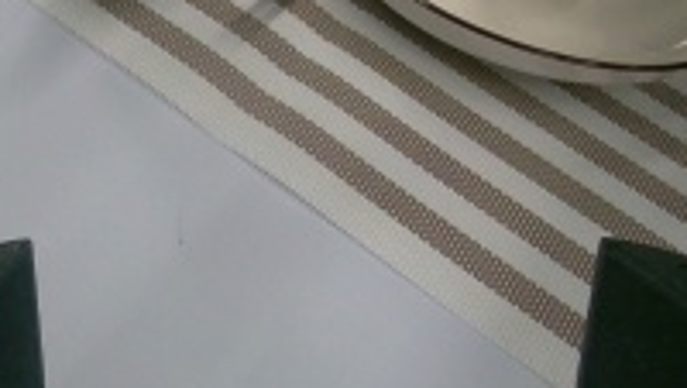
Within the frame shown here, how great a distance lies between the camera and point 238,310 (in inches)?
7.87

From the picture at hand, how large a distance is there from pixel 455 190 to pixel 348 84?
1.97 inches

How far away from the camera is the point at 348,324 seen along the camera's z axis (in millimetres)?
207

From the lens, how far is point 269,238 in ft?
0.704

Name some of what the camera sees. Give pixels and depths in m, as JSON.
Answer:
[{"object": "saucer", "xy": [609, 15], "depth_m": 0.297}]

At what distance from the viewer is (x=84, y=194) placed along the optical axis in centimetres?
20.5

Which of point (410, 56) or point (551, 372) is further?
point (410, 56)

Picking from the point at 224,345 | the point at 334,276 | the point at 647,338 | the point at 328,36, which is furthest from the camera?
the point at 328,36

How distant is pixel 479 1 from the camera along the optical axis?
28.5 centimetres

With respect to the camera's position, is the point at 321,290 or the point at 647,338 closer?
the point at 647,338

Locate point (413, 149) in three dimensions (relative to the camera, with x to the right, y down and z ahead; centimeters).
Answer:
(2.2, -1.4, 24.7)

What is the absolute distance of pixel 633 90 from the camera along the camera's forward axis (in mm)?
292

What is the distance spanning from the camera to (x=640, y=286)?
3.19 inches

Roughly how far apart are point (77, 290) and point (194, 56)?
9.0 cm

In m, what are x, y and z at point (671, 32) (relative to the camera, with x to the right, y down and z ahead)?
(0.117, -0.058, 0.293)

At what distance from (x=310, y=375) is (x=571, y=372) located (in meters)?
0.076

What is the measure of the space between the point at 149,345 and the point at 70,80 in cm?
9.1

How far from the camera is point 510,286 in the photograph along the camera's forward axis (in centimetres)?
22.8
